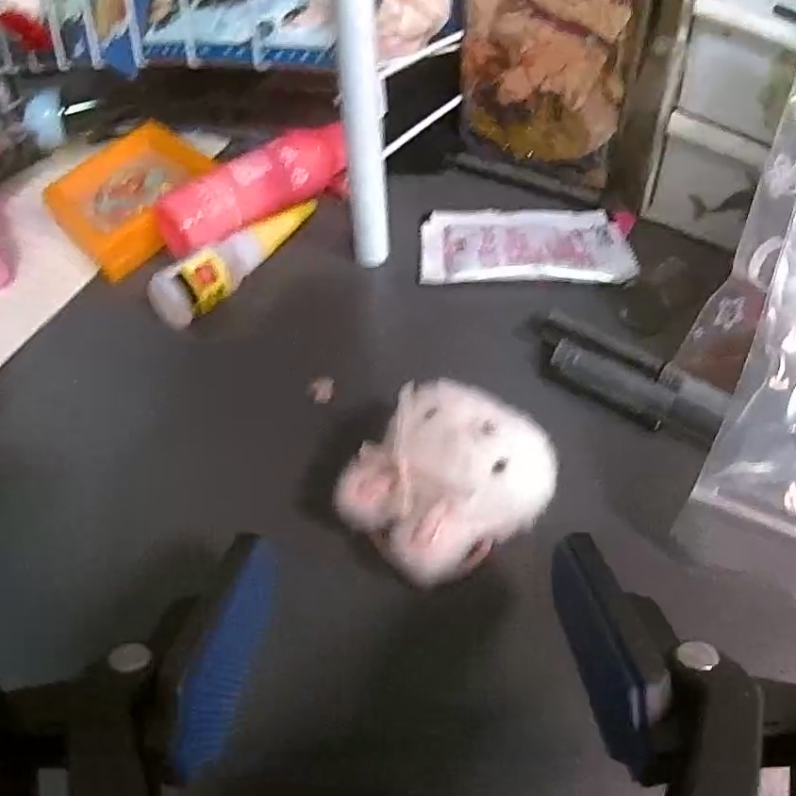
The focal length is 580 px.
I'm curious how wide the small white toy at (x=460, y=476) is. 39 mm.
